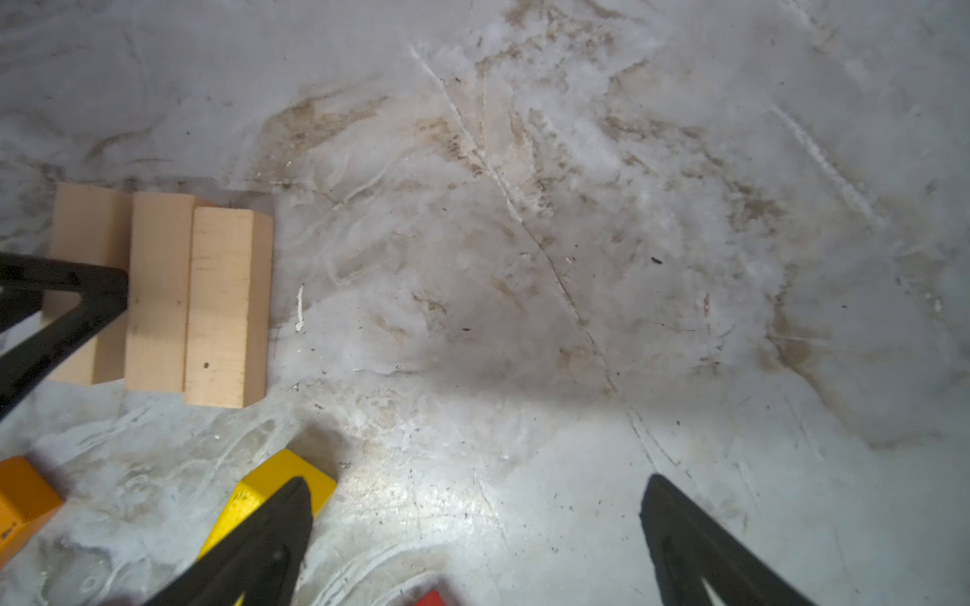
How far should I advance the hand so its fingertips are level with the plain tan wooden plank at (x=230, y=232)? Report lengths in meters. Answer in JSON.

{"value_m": 0.073}

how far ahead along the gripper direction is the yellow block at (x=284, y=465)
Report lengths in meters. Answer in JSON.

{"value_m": 0.037}

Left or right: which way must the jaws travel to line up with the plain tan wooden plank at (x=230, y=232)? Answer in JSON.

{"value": "left"}

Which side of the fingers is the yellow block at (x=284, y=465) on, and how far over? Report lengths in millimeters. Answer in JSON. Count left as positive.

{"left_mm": 78}

